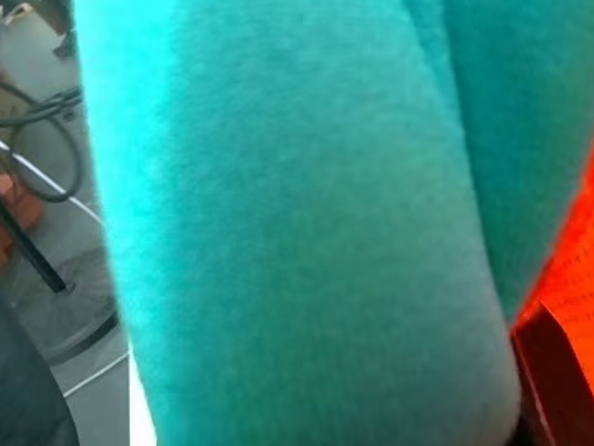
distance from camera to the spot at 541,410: 6 centimeters
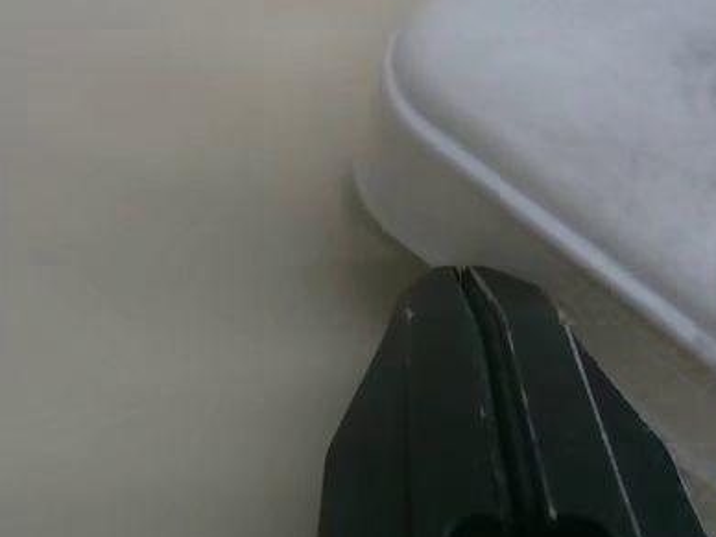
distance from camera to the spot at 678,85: 9 centimeters
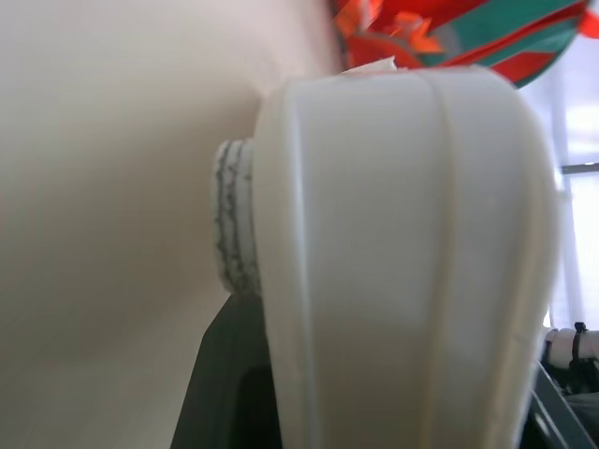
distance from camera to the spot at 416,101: 6 centimeters
